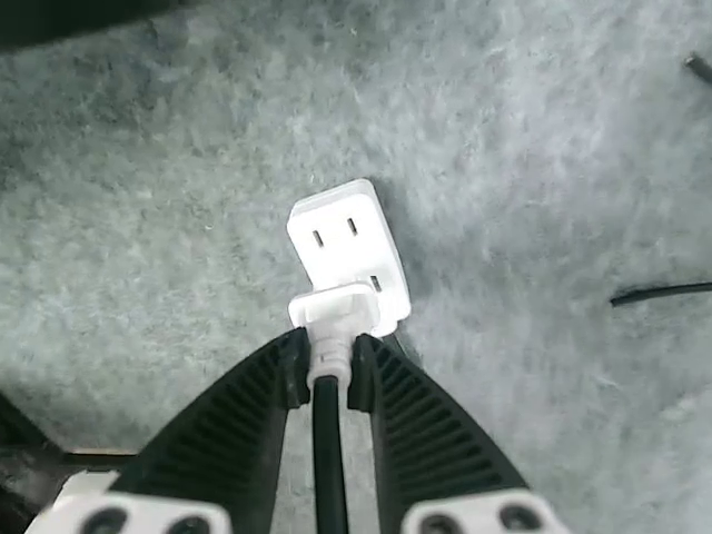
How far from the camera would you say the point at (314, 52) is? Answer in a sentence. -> The distance from the camera to the point at (314, 52) is 155 millimetres.
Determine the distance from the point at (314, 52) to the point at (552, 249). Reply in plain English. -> Straight-line distance, the point at (314, 52) to the point at (552, 249): 107 millimetres.
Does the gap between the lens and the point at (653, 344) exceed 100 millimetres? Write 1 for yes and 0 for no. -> 1
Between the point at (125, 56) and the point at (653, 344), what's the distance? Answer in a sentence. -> The point at (653, 344) lies at a distance from the point at (125, 56) of about 218 millimetres.
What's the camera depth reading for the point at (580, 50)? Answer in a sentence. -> The point at (580, 50) sits 154 millimetres from the camera.
